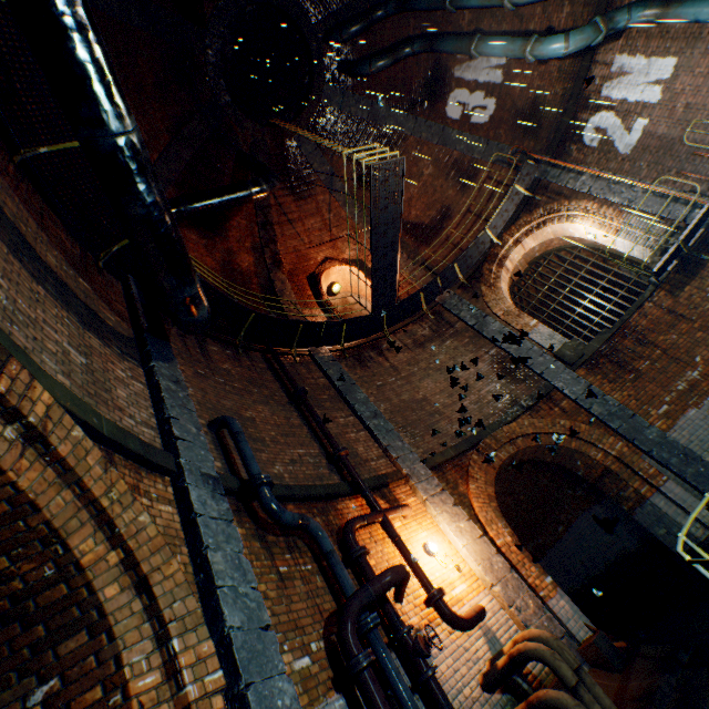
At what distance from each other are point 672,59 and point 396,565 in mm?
13407

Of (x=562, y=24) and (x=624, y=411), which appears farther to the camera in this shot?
(x=562, y=24)

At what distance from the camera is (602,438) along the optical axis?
907cm

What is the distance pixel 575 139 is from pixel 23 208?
14.1 metres

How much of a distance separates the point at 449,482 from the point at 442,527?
1350 mm

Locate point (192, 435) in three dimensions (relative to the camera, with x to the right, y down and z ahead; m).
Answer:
(-2.20, 1.11, 4.81)

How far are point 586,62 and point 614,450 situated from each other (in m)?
11.1

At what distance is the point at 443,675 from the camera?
4.96 metres

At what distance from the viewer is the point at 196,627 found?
275 cm

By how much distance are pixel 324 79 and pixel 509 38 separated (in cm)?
686

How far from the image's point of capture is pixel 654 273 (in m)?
9.18

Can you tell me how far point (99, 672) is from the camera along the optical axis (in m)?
2.21

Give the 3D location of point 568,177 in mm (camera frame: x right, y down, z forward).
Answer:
(6935, -5716, 11469)

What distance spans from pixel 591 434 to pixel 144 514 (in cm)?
1007

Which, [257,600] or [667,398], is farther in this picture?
[667,398]

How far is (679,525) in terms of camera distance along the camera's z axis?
7828 millimetres

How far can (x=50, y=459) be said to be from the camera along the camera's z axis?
8.34 feet

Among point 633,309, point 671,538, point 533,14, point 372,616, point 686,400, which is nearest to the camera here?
point 372,616

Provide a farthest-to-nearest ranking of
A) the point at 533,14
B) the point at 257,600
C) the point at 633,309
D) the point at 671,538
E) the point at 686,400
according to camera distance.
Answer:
the point at 533,14, the point at 633,309, the point at 686,400, the point at 671,538, the point at 257,600

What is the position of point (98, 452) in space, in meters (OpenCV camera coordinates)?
(-2.13, 0.82, 2.95)

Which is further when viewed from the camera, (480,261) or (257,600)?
(480,261)

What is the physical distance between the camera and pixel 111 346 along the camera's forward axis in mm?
4949

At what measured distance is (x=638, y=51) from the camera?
9.45 meters
